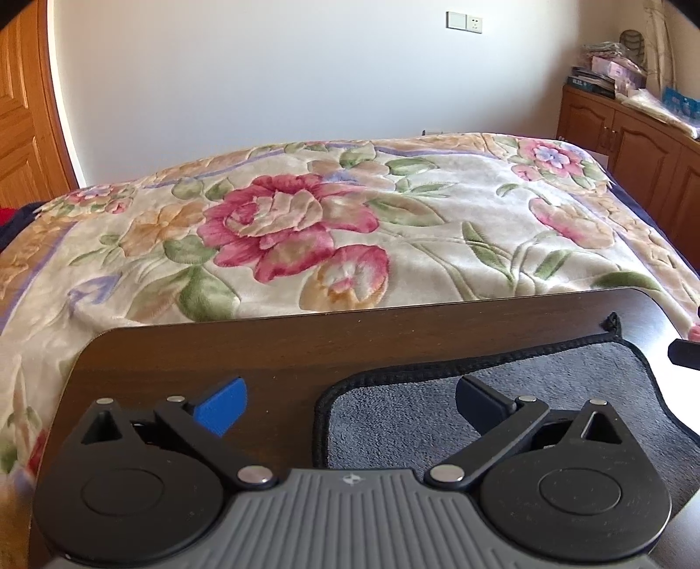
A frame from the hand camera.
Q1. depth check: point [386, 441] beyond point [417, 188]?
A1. no

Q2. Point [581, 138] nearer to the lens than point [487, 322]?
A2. no

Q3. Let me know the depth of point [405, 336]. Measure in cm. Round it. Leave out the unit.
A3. 25

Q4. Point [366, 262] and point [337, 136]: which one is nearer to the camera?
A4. point [366, 262]

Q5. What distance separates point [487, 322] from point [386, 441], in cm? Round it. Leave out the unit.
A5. 14

